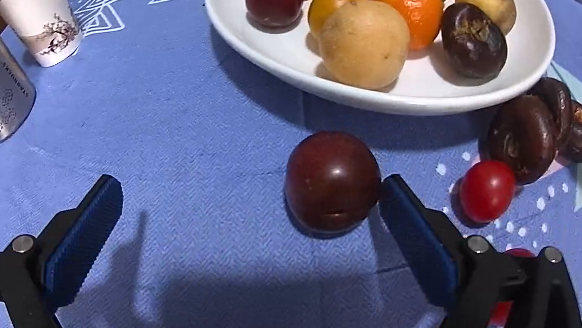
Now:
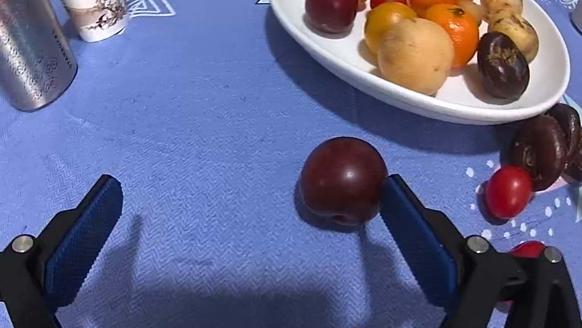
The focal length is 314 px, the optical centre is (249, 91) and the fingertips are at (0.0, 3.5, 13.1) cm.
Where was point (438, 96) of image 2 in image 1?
[393, 88]
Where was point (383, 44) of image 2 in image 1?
[322, 34]
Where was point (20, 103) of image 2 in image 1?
out of view
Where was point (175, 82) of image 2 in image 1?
[120, 101]
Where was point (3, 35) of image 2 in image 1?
out of view
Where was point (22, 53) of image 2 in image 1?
out of view
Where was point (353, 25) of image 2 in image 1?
[300, 15]
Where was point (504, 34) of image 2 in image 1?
[472, 5]
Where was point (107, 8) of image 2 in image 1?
[56, 31]
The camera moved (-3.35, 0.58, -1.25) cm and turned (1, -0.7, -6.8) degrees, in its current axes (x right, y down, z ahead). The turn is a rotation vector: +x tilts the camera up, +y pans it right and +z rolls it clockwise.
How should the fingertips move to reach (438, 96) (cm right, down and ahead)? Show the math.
Match in image 1: (393, 88)
Lens distortion: too large to triangulate
Depth by eye ≈ 16.7 cm
Right of the camera ≈ 11.6 cm
Down from the camera ≈ 0.3 cm
From the fingertips = (right, down, depth) - fingertips = (11.6, 0.3, 16.7) - (0.0, 3.5, 13.1) = (11.6, -3.2, 3.6) cm
Between the fingers? no
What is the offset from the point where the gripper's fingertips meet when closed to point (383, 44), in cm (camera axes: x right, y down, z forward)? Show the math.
Match in image 1: (322, 34)
Lens distortion: too large to triangulate
Depth by eye ≈ 15.8 cm
Right of the camera ≈ 7.3 cm
Down from the camera ≈ -2.6 cm
From the fingertips = (right, down, depth) - fingertips = (7.3, -2.6, 15.8) - (0.0, 3.5, 13.1) = (7.3, -6.1, 2.7) cm
Between the fingers? no
